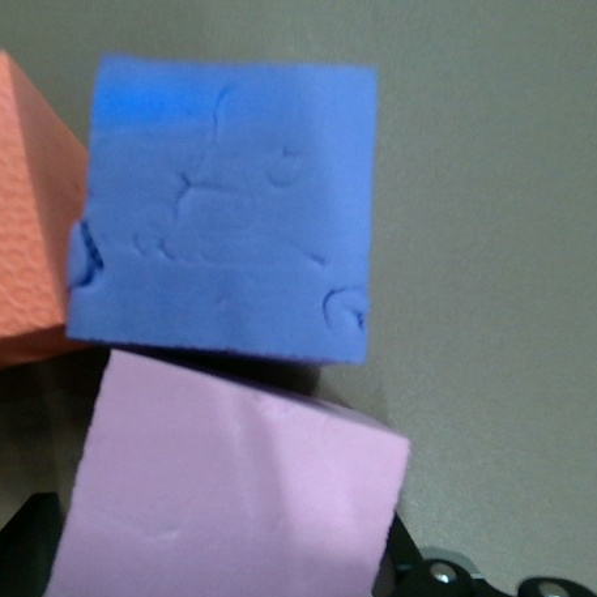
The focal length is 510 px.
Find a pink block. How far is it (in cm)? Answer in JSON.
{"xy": [233, 503], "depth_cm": 9.5}
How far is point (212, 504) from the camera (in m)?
0.095
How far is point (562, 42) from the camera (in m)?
0.170
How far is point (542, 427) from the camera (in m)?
0.157
